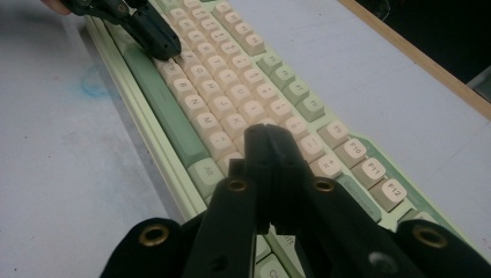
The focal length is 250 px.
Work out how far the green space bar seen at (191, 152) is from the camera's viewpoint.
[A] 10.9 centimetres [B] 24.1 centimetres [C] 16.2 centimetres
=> C
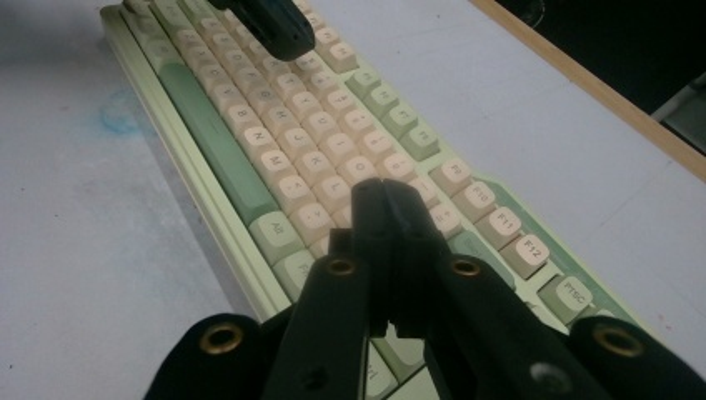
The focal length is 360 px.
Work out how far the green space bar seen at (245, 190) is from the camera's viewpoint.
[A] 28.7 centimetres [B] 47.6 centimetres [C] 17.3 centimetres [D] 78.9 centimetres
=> C
